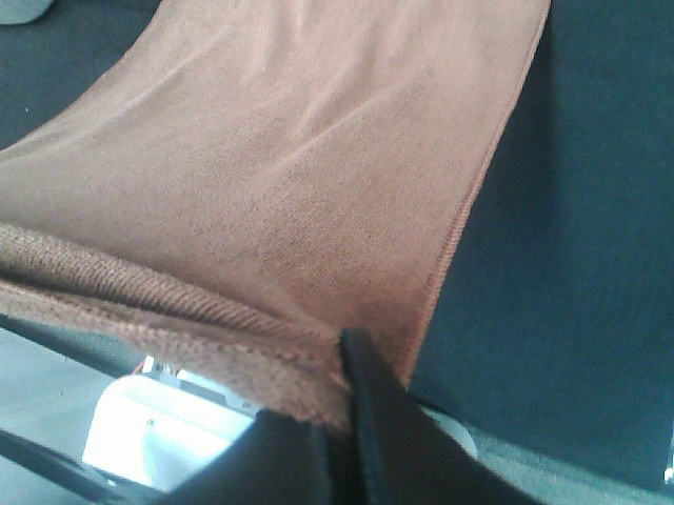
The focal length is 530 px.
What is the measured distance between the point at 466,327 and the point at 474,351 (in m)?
0.018

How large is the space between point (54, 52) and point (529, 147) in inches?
18.07

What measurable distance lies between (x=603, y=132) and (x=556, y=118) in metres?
0.032

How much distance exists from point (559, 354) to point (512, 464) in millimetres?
82

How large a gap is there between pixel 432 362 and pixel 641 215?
173 millimetres

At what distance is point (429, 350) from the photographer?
15.12 inches

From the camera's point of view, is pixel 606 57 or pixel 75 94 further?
pixel 75 94

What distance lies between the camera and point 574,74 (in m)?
0.376

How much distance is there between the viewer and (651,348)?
0.344 meters

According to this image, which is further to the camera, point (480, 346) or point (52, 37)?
point (52, 37)

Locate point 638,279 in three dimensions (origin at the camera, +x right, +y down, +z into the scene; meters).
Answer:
(0.199, 0.030, 0.351)

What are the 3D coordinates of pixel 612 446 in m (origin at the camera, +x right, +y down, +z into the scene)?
(0.178, 0.138, 0.345)

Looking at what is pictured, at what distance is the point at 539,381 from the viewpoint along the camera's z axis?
1.186 ft

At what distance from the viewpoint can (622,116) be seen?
365 millimetres

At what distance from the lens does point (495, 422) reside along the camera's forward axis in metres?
0.367

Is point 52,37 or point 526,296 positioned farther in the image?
point 52,37

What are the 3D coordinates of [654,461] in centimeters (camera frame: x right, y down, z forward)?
(20.2, 14.5, 33.8)

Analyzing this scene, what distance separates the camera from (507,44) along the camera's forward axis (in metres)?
0.394

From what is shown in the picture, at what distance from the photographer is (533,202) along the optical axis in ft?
1.229

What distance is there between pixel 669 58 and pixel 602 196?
10.3 cm

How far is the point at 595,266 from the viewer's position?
359mm
